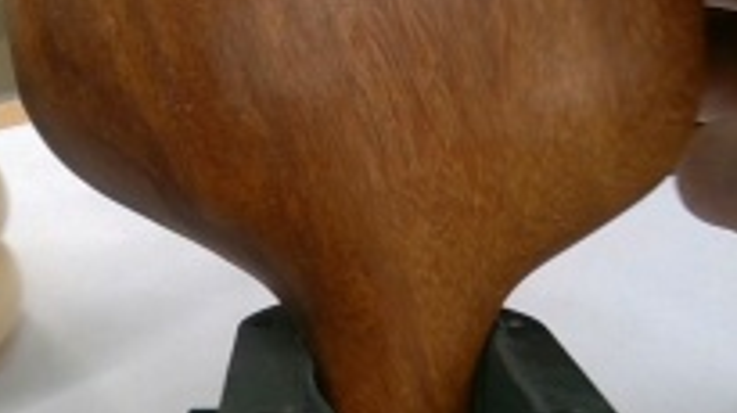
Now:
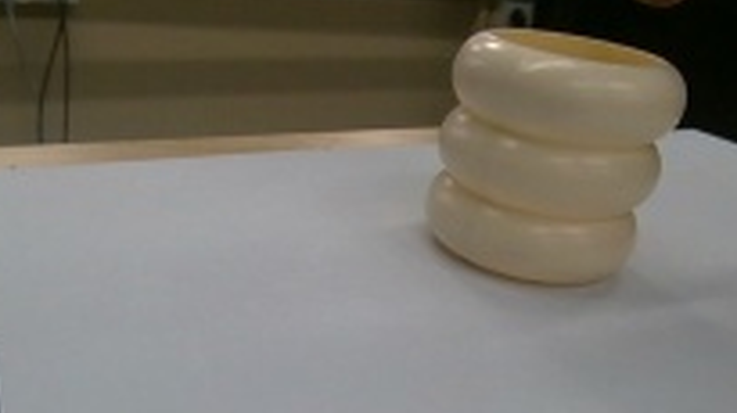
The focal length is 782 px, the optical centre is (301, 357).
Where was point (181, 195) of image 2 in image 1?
out of view
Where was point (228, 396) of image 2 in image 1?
out of view
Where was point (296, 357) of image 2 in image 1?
out of view
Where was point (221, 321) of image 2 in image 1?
out of view
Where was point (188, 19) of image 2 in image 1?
out of view
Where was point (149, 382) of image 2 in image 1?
out of view
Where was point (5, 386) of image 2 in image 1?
out of view
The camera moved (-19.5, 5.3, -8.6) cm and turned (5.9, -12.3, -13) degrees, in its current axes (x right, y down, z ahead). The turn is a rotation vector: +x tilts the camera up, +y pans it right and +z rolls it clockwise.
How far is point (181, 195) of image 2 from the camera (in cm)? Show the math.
In image 1: out of view, so can't triangulate
Depth by eye ≈ 40.3 cm
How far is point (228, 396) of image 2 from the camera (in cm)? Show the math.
In image 1: out of view, so can't triangulate
Depth by eye ≈ 25.4 cm
